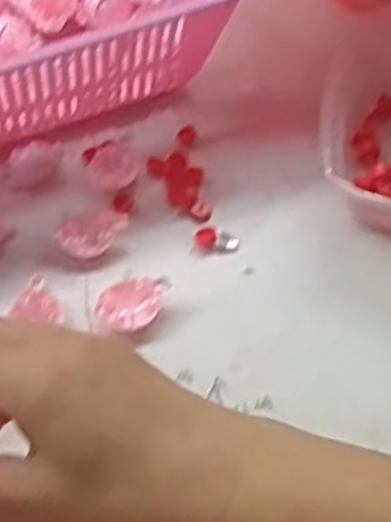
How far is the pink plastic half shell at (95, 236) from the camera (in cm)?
41.9
